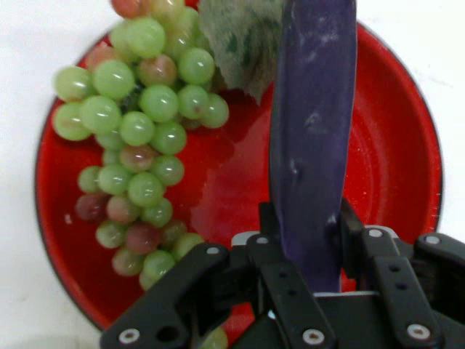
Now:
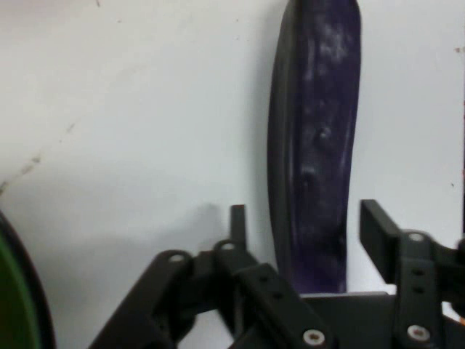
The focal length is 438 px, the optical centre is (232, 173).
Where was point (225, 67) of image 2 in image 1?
out of view
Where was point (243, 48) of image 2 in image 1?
out of view
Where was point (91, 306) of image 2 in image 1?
out of view
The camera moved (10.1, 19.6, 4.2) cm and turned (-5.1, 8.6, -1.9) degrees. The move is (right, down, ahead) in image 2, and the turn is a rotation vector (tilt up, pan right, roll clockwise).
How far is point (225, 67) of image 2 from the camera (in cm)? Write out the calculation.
In image 1: out of view, so can't triangulate
Depth by eye ≈ 24.0 cm
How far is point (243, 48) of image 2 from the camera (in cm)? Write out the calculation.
In image 1: out of view, so can't triangulate
Depth by eye ≈ 24.3 cm
